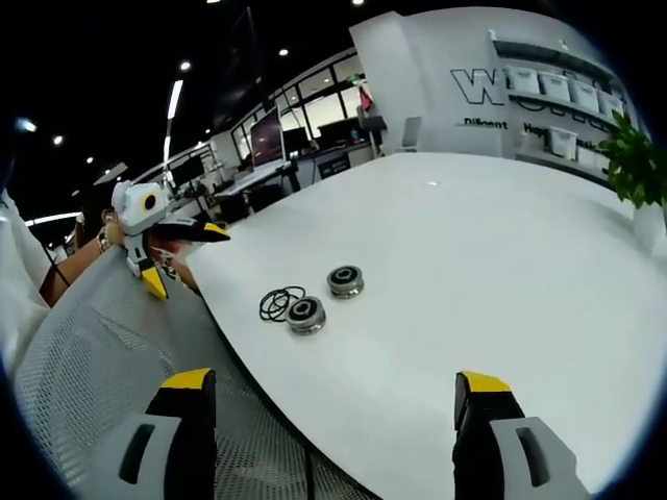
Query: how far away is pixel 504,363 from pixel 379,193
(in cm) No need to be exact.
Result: approximately 48 cm
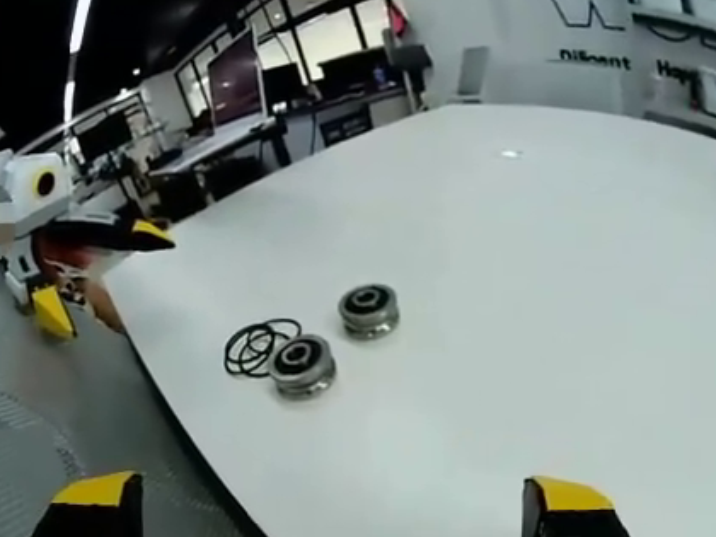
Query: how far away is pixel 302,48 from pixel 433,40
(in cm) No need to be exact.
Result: approximately 198 cm
